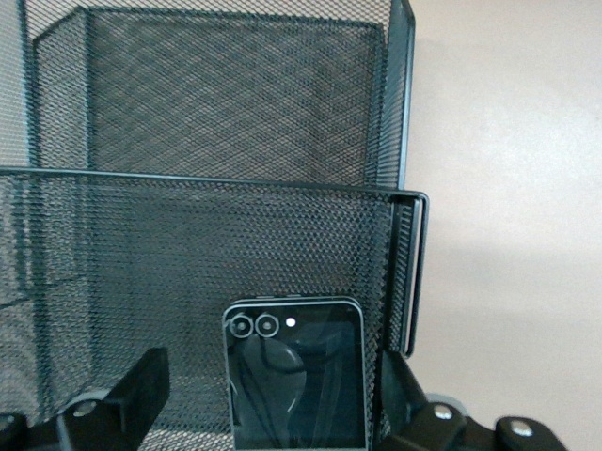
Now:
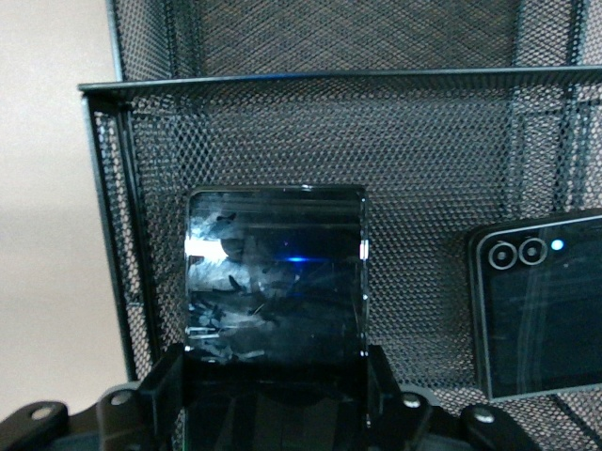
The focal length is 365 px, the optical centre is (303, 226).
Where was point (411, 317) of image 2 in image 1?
hidden
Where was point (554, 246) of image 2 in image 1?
[288, 323]
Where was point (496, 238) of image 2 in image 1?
[238, 310]
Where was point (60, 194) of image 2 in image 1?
out of view
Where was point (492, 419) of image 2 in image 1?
on the gripper
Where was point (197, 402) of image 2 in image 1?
moved
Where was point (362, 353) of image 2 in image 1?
on the gripper
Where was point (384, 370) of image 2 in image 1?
on the gripper
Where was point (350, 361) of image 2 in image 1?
moved
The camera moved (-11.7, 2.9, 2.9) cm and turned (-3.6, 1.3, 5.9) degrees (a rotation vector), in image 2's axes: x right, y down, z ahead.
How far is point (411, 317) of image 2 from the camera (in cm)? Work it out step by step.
Match in image 1: hidden, so can't triangulate
Depth: about 30.0 cm
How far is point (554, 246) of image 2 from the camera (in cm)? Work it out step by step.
Match in image 1: (288, 323)
Lens distortion: small
Without the rotation = (288, 323) rotated by (3.6, -1.3, -5.9) degrees = (289, 300)
Parallax in x = 289 - 554 = -265 px
Pixels from centre = 289 - 303 = -14 px
Depth = (focal length * move right - pixels from centre * move ahead) / parallax = (365 * (-11.7) - (-14) * 2.9) / (-265) = (-4270.5 - (-40.6)) / (-265) = -4229.9 / (-265) = 16.0 cm
